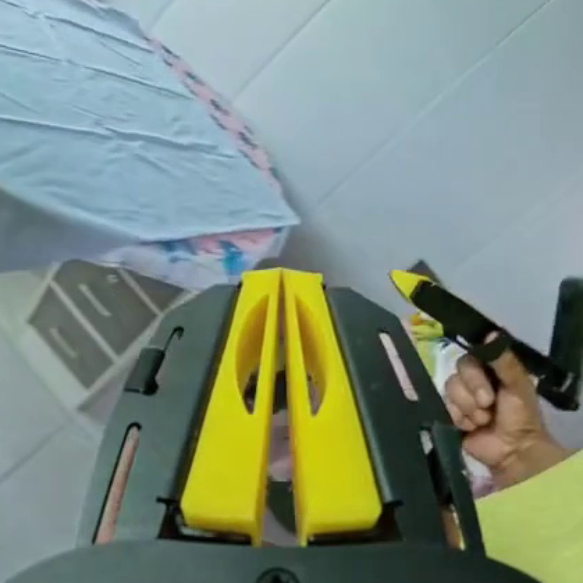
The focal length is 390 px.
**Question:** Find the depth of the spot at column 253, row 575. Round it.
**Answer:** 0.05 metres

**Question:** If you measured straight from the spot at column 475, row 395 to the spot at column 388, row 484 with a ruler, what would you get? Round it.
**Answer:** 0.27 metres

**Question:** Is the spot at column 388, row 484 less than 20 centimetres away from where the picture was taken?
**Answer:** yes

